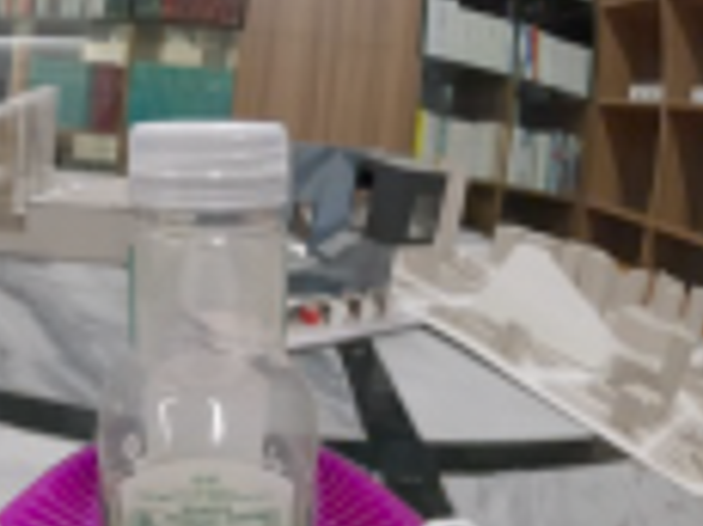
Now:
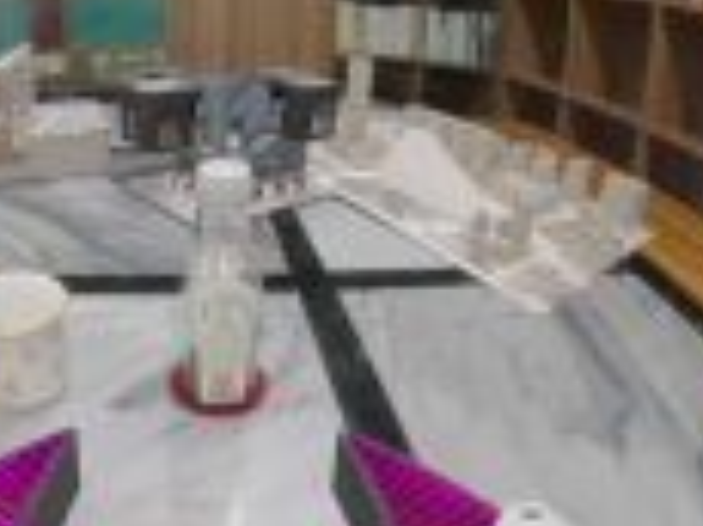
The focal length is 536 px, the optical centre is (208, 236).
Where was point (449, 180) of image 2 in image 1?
[573, 312]
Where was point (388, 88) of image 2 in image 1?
[463, 214]
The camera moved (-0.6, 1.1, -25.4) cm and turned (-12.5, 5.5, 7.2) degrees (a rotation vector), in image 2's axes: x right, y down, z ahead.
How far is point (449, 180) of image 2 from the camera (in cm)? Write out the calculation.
In image 1: (573, 312)
Lens distortion: too large to triangulate
Depth ≈ 87.0 cm
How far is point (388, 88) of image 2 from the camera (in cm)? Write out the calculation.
In image 1: (463, 214)
Lens distortion: too large to triangulate
Depth ≈ 269.7 cm
